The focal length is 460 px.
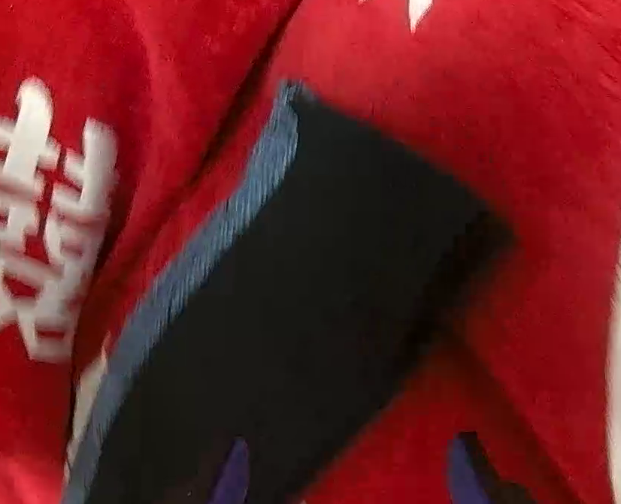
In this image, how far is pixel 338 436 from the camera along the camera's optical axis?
0.576 ft

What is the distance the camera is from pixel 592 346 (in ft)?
0.396

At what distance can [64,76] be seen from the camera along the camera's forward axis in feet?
0.759

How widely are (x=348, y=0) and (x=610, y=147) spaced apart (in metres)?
0.150

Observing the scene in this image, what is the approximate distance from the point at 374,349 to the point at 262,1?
18.8 centimetres

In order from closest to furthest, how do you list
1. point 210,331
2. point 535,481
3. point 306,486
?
point 535,481 → point 306,486 → point 210,331

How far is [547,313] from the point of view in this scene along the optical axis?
13.4cm

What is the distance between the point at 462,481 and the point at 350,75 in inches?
7.03

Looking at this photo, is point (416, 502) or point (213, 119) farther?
point (213, 119)

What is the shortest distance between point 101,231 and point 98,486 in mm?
187

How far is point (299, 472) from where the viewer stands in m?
0.182

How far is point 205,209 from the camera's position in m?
0.267

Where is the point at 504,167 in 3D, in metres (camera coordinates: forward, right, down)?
(0.150, 0.067, -0.031)

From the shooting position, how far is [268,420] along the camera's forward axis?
0.646ft

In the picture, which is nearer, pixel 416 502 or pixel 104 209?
pixel 416 502

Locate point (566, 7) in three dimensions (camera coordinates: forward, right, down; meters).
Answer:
(0.132, 0.088, -0.093)

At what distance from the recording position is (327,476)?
174mm

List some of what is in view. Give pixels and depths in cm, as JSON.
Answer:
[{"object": "red plush blanket", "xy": [507, 115], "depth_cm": 15.0}]
